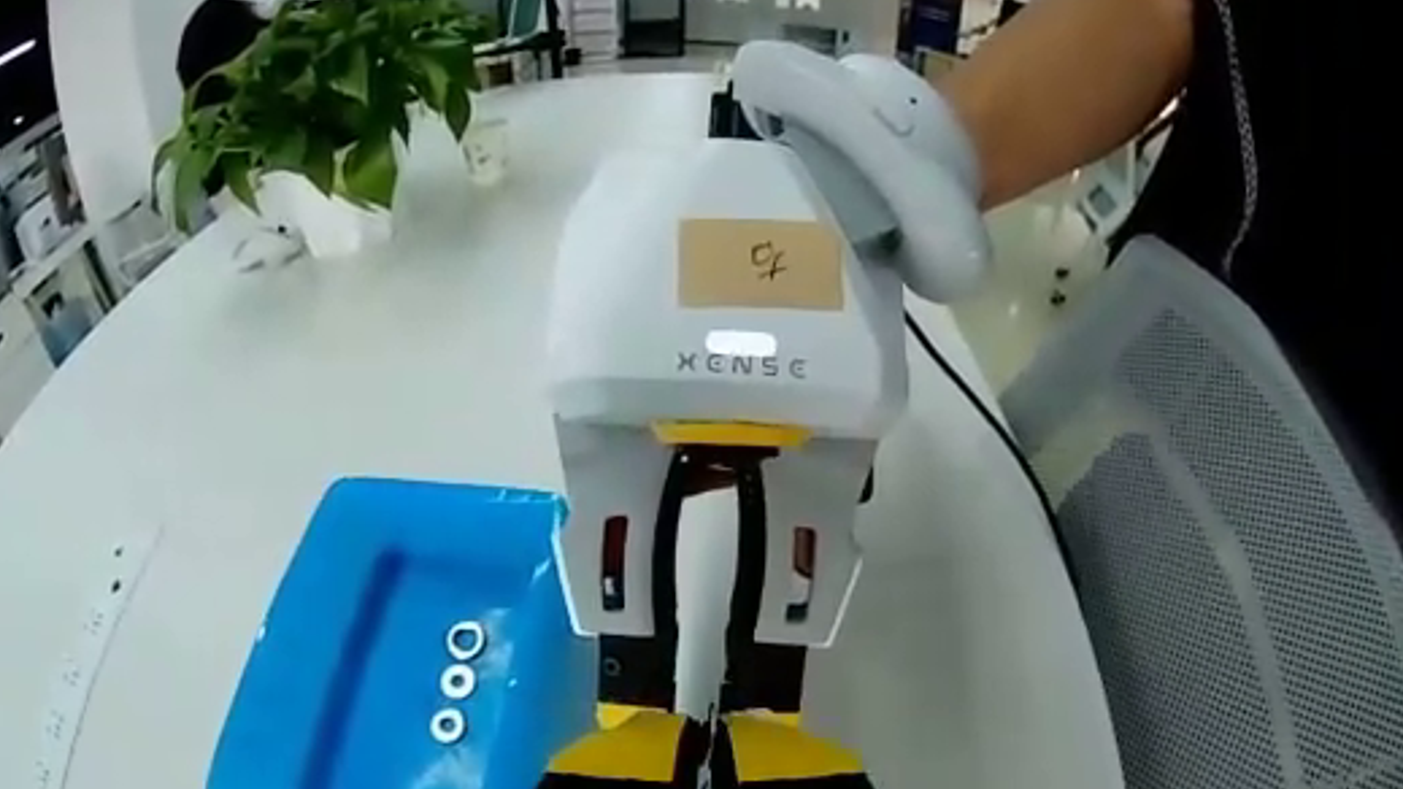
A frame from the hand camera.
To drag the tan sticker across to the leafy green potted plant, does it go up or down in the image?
Up.
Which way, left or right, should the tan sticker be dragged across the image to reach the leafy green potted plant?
Left.
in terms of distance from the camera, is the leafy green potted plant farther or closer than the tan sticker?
Farther.
